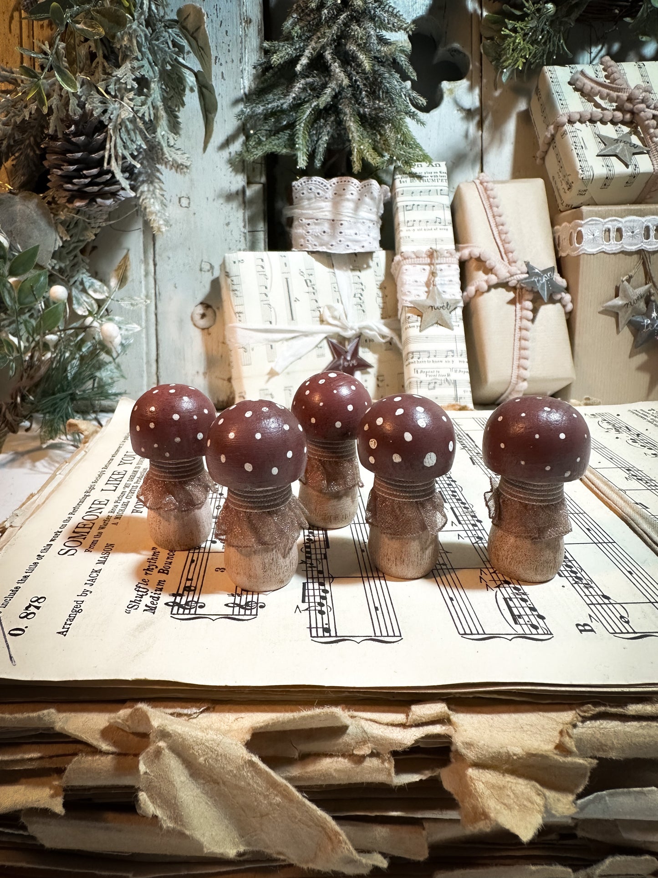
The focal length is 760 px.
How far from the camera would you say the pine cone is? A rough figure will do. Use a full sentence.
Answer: The pine cone has a depth from the camera of 42 centimeters.
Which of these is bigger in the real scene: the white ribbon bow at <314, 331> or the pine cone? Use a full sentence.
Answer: Between the pine cone and the white ribbon bow at <314, 331>, the bigger item is the white ribbon bow.
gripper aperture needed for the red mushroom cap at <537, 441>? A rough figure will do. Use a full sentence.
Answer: The width across the red mushroom cap at <537, 441> works out to 4 centimeters.
